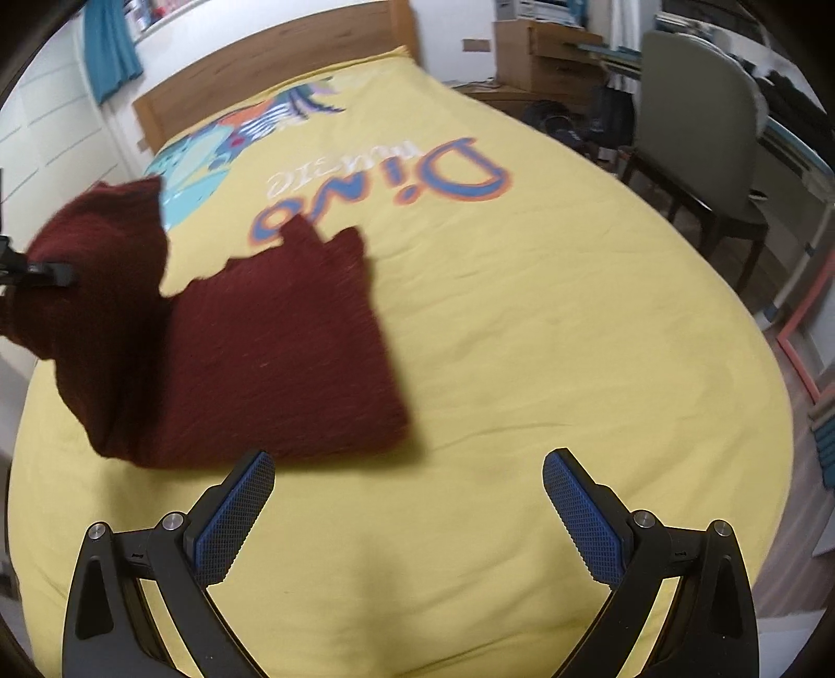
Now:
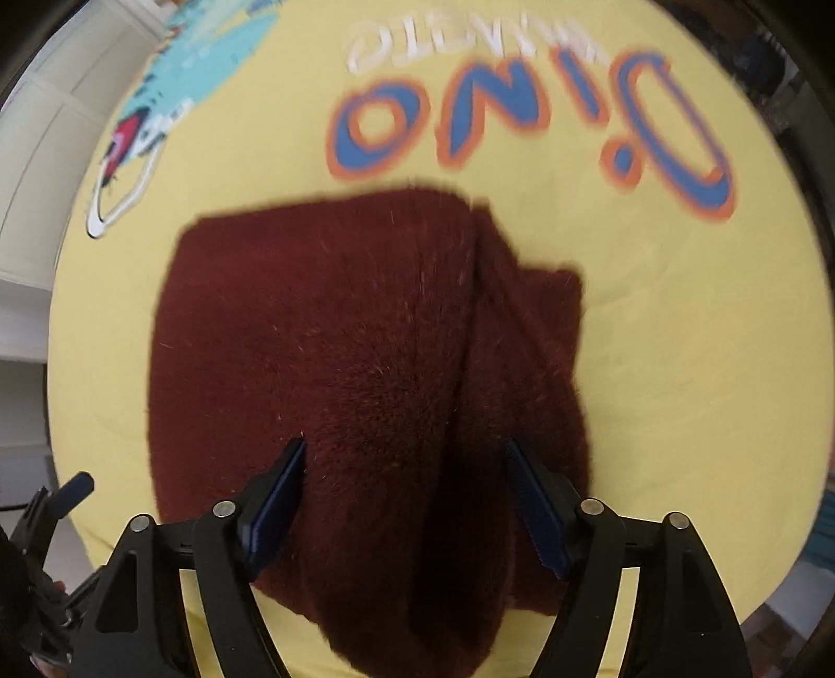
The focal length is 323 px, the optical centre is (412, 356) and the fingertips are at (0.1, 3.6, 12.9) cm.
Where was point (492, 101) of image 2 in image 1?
[337, 193]
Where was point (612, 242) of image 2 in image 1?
[398, 227]
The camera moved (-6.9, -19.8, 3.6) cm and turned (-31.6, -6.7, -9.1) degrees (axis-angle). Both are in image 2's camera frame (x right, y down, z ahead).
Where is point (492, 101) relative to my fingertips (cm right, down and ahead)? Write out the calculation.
Same point in image 1: (337, 193)
Lens distortion: noticeable, but triangulation still works here
Without the rotation = (337, 193) rotated by (31.6, 6.7, 9.1) degrees = (404, -175)
Parallax in y = -175 - 101 = -276 px
Pixels from centre = -175 - 356 = -531 px
Depth = (focal length * move down - pixels from centre * move ahead) / parallax = (323 * (-19.8) - (-531) * 3.6) / (-276) = (-6395.4 - (-1911.6)) / (-276) = -4483.8 / (-276) = 16.2 cm
Right of the camera ~ 5.5 cm
Down from the camera ~ -17.2 cm
Offset = (right, down, depth) - fingertips = (5.5, -17.2, 16.2) - (0.1, 3.6, 12.9) = (5.4, -20.8, 3.3) cm
If I closed now, would that point be between the fingertips? no
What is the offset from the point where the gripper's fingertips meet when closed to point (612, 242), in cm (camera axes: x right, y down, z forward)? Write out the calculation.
Same point in image 1: (398, 227)
Lens distortion: noticeable, but triangulation still works here
Without the rotation = (398, 227) rotated by (31.6, 6.7, 9.1) degrees = (492, -77)
Parallax in y = -77 - 242 = -319 px
Pixels from centre = -77 - 356 = -433 px
Depth = (focal length * move down - pixels from centre * move ahead) / parallax = (323 * (-19.8) - (-433) * 3.6) / (-319) = (-6395.4 - (-1558.8)) / (-319) = -4836.6 / (-319) = 15.2 cm
Right of the camera ~ 11.6 cm
Down from the camera ~ -6.6 cm
Offset = (right, down, depth) - fingertips = (11.6, -6.6, 15.2) - (0.1, 3.6, 12.9) = (11.5, -10.2, 2.3) cm
If I closed now, would that point be between the fingertips? no
